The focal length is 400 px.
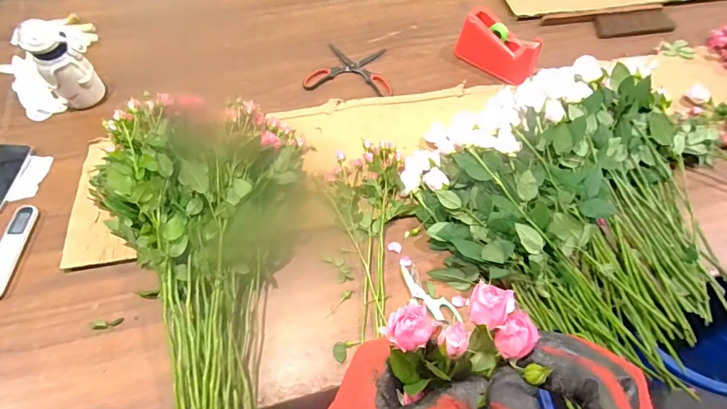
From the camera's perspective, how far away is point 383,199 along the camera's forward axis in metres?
0.757

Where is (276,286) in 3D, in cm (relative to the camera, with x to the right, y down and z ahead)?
(-15.2, 14.4, 70.1)

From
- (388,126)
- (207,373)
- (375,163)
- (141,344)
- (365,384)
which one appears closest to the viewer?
(365,384)

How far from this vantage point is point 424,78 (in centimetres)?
101.4

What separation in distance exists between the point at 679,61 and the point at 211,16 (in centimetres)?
132.7

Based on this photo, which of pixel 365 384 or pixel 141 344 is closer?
pixel 365 384

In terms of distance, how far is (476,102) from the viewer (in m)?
0.946

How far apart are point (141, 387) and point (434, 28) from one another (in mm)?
1084

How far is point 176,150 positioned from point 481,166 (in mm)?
535

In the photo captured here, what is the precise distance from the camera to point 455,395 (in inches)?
9.17

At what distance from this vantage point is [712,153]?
88.7cm

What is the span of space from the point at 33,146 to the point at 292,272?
2.121 feet

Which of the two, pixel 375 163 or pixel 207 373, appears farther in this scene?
pixel 375 163

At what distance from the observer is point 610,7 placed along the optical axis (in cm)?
123.2

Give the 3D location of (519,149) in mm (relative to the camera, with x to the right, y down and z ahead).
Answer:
(296, -104, 757)

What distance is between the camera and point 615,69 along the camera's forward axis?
3.004 feet

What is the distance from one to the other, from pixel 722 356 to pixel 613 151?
755mm

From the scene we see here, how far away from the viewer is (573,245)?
63.3cm

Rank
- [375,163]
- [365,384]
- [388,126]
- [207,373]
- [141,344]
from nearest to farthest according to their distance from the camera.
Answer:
[365,384], [207,373], [141,344], [375,163], [388,126]

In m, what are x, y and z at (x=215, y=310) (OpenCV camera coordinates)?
(-0.225, 0.161, 0.606)

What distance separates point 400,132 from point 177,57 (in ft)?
2.083

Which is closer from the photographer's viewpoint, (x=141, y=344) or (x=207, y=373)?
(x=207, y=373)

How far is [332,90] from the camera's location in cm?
97.1
